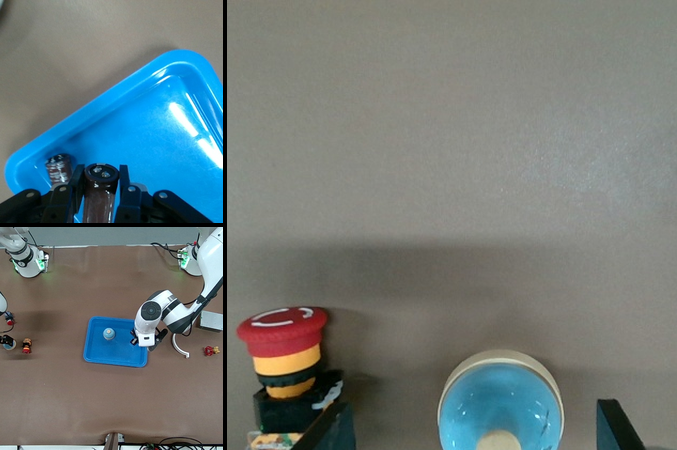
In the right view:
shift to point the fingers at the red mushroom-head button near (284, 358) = Left 8.7 cm and up 1.2 cm.
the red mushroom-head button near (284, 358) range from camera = 18.5 cm.
